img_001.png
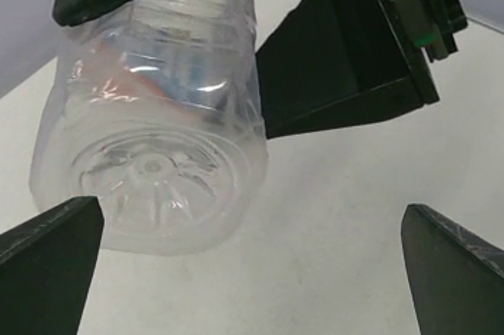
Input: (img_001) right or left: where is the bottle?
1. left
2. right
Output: 1
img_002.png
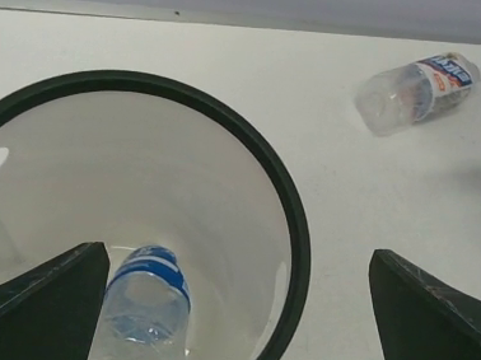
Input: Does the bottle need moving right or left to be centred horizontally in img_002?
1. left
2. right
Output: 1
